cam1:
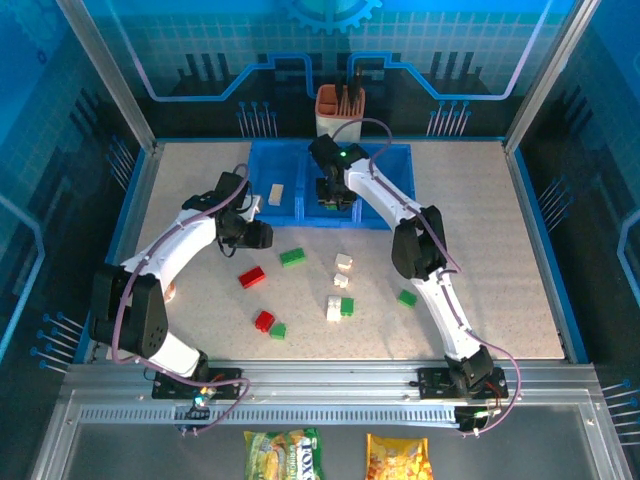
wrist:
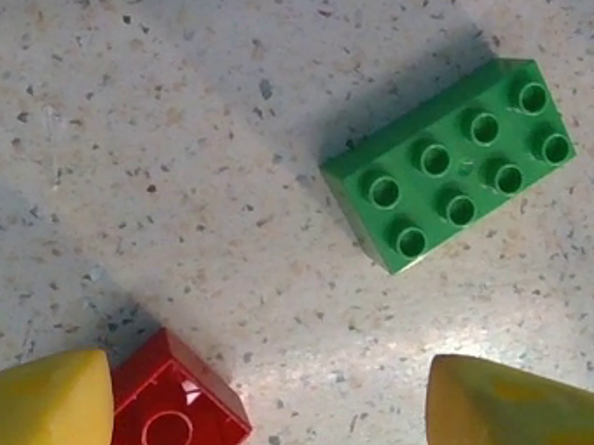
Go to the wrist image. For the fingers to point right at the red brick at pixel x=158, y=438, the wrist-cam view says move down.
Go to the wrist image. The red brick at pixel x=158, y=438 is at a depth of 0.172 m.
